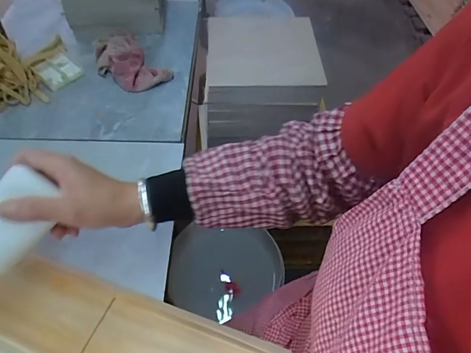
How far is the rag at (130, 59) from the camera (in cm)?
64.3
